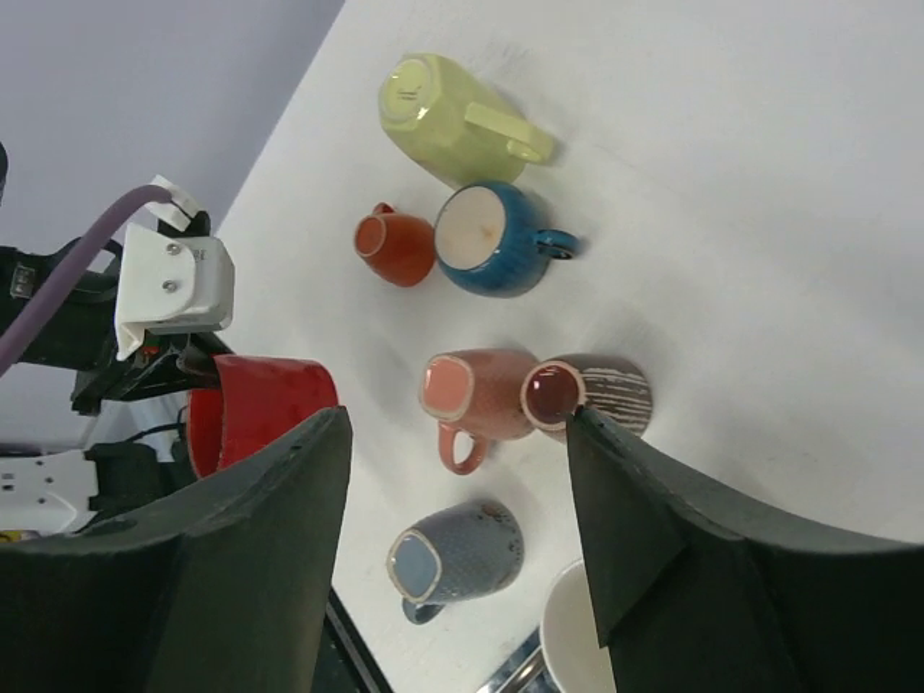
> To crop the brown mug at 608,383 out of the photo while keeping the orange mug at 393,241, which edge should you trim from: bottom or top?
Bottom.
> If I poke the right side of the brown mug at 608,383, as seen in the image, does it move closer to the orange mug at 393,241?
Yes.
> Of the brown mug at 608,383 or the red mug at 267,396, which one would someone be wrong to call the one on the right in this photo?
The red mug.
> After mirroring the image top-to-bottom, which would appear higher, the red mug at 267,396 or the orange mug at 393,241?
The red mug.
